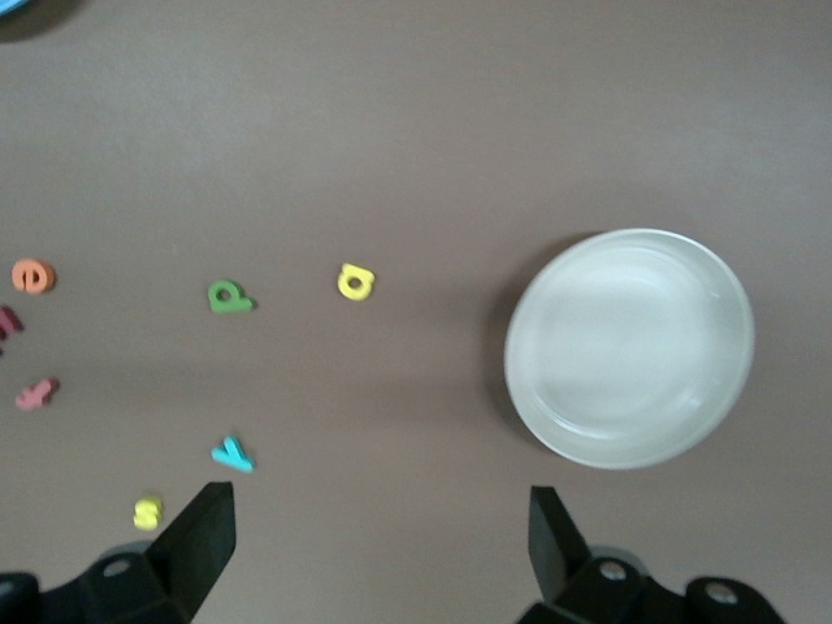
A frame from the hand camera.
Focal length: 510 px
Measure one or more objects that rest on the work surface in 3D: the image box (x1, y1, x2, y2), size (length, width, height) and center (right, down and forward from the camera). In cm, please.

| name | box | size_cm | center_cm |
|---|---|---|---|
| white plate | [504, 229, 754, 469] | [19.5, 19.3, 2.2] | [17.2, 3.3, 41.0] |

